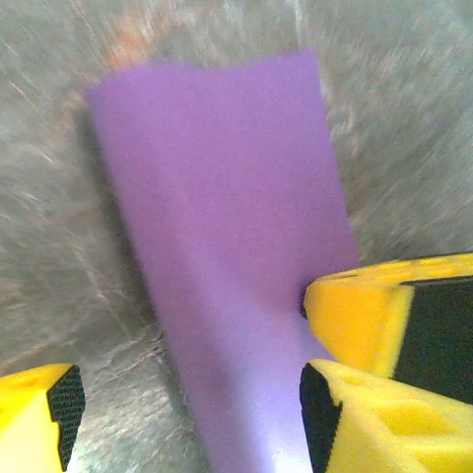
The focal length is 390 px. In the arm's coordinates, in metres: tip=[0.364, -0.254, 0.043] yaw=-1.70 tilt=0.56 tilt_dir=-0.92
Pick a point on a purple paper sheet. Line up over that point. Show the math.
Purple paper sheet: at (220, 160)
Going straight down, the gripper lands at: (146, 342)
Offset right in the picture ~ 0.026 m
Offset up in the picture ~ 0.057 m
Picture right, in the arm's axes = (cos(yaw), sin(yaw)) = (cos(-1.70), sin(-1.70)) = (-0.129, -0.992)
Picture up, in the arm's axes = (-sin(yaw), cos(yaw)) = (0.992, -0.129)
Move = offset right * picture right + offset up * picture up = 0.026 * (-0.129, -0.992) + 0.057 * (0.992, -0.129) = (0.053, -0.033) m
New position = tip + move = (0.364, -0.254) + (0.053, -0.033) = (0.417, -0.287) m
Distance to move = sqrt(0.053**2 + (-0.033)**2) = 0.062 m
Lined up to begin with (within 0.02 m)? 0.062 >= 0.02, so no
